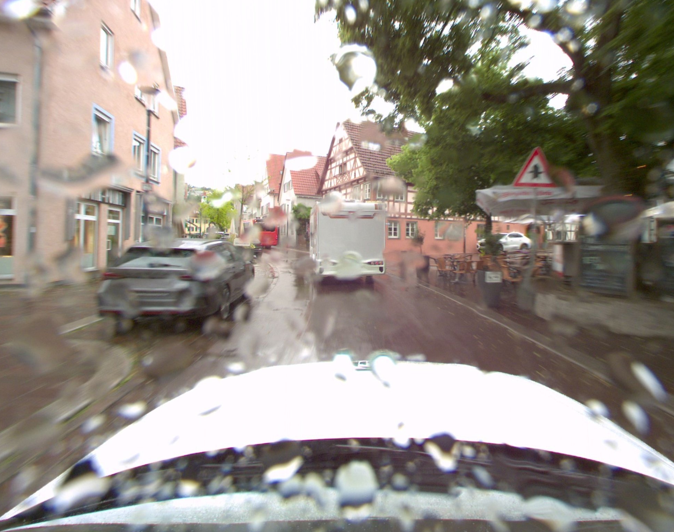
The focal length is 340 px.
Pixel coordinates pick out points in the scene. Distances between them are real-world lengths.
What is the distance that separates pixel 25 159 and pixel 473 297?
11.1m

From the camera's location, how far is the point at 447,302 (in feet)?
24.5

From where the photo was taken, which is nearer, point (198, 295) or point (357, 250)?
point (198, 295)

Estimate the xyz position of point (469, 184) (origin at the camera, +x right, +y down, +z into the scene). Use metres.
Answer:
(5.01, -3.03, 12.03)

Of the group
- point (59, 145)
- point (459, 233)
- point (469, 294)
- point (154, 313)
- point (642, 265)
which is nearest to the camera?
point (154, 313)

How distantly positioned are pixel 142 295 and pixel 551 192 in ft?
26.7

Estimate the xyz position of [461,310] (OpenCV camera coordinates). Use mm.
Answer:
(2495, 862, 6571)

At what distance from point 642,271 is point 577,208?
9.78 ft

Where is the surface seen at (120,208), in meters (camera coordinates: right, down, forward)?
(-7.51, -2.05, 12.24)

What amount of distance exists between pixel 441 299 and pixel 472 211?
7335mm

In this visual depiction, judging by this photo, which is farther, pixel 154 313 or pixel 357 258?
pixel 357 258

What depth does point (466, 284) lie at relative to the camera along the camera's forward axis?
32.3 ft

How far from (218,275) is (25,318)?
6073 mm

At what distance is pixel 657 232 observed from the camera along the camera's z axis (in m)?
5.40

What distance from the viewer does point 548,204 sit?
327 inches

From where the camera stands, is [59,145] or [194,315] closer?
[194,315]

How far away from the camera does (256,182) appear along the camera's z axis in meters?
18.2

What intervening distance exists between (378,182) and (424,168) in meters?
9.38

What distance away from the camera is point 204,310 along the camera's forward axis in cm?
545

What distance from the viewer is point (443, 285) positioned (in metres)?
9.65

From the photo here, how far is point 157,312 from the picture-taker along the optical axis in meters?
5.29

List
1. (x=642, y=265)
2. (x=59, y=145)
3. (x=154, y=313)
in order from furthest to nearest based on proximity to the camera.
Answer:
(x=59, y=145)
(x=642, y=265)
(x=154, y=313)

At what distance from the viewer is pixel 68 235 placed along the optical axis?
942 centimetres
